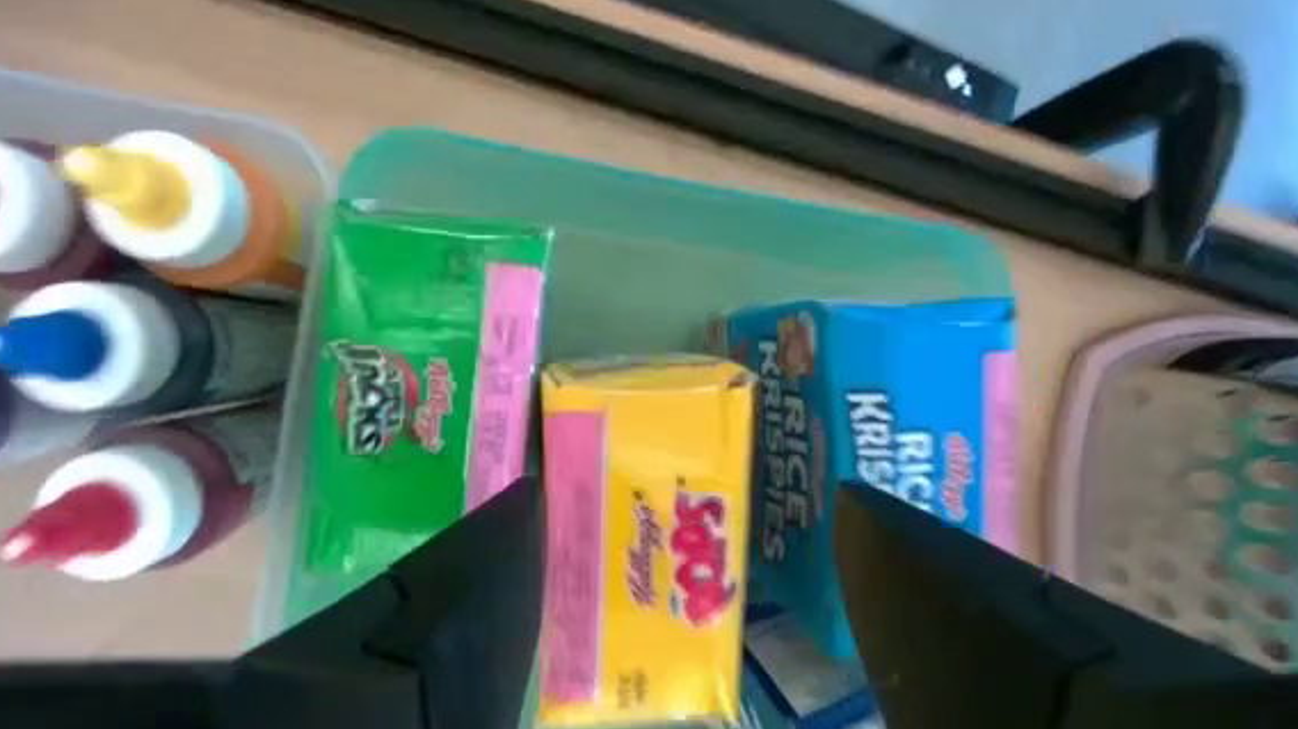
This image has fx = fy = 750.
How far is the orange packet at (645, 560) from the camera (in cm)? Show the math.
Real span ≈ 6.9 cm
Edge pixels: (643, 722), (648, 358)
Span in the image = √((648 - 643)² + (722 - 358)²) = 364 px
Depth = focal length × real span / span in the image = 750 × 6.9 / 364 = 14.2 cm
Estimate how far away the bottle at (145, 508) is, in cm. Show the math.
Real span ≈ 3.1 cm
Edge pixels: (125, 430), (160, 564)
Span in the image = √((160 - 125)² + (564 - 430)²) = 138 px
Depth = focal length × real span / span in the image = 750 × 3.1 / 138 = 16.8 cm
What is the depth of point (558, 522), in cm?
13.9
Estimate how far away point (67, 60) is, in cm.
24.1
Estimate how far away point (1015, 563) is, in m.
0.077
